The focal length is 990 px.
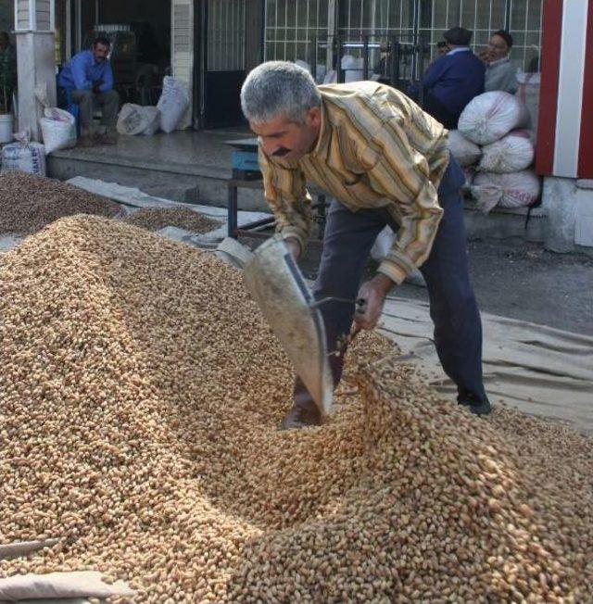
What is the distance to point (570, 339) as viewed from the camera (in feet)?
14.4

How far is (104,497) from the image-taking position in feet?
9.08

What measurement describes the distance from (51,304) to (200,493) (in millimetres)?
1147

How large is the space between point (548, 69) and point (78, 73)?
520 centimetres

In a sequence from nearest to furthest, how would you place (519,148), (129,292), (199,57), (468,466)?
(468,466), (129,292), (519,148), (199,57)

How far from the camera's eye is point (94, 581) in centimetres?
248

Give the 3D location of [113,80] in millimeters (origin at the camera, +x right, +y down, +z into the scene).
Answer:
(-2027, -2458, 10930)

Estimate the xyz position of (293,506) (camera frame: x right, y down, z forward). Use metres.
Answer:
(-0.01, 0.55, 2.67)

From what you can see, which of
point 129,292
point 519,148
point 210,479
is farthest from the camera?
point 519,148

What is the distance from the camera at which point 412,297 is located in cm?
529

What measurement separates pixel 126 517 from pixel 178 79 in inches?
328

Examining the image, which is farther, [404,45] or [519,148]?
[404,45]

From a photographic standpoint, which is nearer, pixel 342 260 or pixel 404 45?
pixel 342 260

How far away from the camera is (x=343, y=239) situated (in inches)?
129

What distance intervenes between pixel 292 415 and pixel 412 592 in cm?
111

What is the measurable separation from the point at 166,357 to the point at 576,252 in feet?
11.8

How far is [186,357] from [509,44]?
4.58 meters

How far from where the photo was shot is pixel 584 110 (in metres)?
6.05

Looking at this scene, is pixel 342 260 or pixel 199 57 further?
pixel 199 57

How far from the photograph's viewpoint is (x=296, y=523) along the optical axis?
2600 millimetres

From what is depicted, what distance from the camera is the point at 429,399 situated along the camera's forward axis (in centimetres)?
270

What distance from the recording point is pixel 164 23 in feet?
43.6

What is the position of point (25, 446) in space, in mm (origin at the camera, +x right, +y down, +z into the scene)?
(-817, 434, 2975)
